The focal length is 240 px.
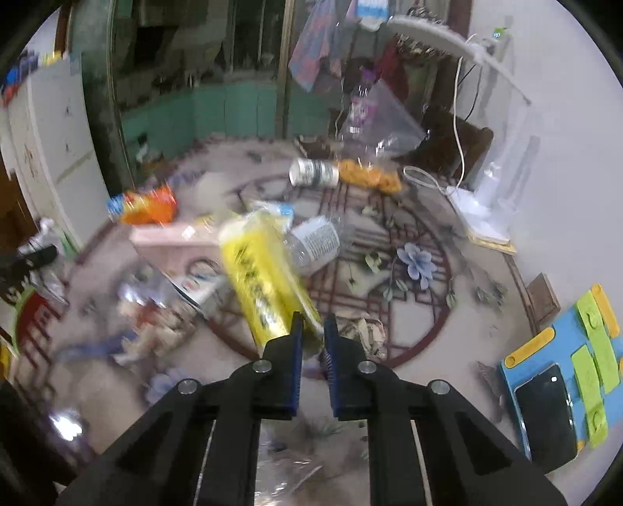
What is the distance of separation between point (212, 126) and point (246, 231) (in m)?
2.944

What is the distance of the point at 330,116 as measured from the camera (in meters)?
1.031

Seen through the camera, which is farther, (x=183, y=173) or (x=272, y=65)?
(x=272, y=65)

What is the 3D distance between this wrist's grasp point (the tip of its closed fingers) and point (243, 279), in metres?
0.051

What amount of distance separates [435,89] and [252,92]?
79.57 inches

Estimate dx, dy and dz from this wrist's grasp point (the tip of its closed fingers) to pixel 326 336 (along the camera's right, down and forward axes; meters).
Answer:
(0.005, -0.004, -0.028)

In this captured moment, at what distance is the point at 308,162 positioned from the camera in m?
0.456

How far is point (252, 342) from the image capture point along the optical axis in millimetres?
248

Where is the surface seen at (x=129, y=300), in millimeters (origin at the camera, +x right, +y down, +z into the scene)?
(-250, 52, 255)

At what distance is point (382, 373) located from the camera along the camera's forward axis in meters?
0.074

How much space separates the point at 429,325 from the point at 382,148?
377 mm

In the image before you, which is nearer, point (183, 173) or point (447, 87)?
point (183, 173)

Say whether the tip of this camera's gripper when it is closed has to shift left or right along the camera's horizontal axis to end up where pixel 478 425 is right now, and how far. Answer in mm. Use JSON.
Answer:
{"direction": "right", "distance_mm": 48}

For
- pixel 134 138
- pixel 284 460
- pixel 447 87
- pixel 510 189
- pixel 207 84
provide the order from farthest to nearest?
pixel 207 84
pixel 134 138
pixel 447 87
pixel 510 189
pixel 284 460

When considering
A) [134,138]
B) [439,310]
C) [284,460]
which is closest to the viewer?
[284,460]

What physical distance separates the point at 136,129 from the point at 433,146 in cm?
220.7

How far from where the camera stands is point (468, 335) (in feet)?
0.903

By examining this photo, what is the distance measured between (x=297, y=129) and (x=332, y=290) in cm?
109.3

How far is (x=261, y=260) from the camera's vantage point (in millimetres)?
141

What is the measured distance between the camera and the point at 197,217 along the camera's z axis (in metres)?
0.381

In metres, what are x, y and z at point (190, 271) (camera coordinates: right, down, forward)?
(-0.137, 0.010, 0.247)

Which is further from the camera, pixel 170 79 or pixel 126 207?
pixel 170 79

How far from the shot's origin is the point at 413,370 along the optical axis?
0.788ft

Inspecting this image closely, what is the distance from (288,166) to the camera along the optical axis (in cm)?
53.6

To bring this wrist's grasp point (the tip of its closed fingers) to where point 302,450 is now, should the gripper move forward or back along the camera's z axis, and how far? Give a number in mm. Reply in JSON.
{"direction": "forward", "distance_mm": 46}

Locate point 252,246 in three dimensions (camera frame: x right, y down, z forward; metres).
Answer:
(-0.037, -0.010, 0.145)

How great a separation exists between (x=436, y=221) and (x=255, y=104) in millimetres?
2508
